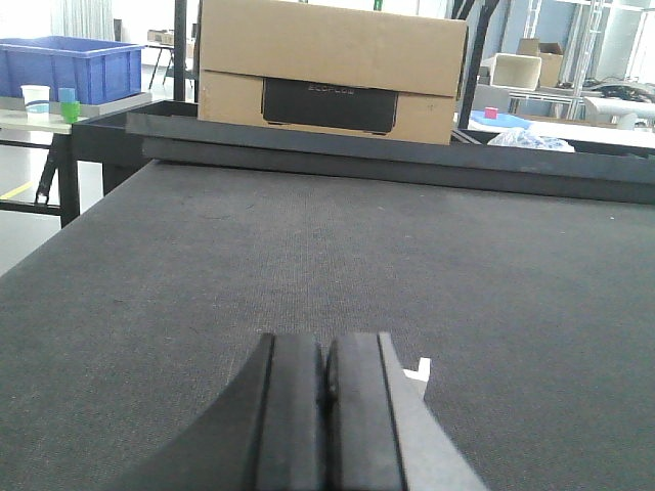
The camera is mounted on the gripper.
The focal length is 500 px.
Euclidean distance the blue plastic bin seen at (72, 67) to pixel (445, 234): 112.2 cm
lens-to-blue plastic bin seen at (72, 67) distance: 133.9 cm
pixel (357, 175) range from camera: 92.2 cm
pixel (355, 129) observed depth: 90.9 cm
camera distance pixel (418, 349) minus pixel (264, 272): -10.9 cm
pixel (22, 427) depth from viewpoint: 30.2 cm
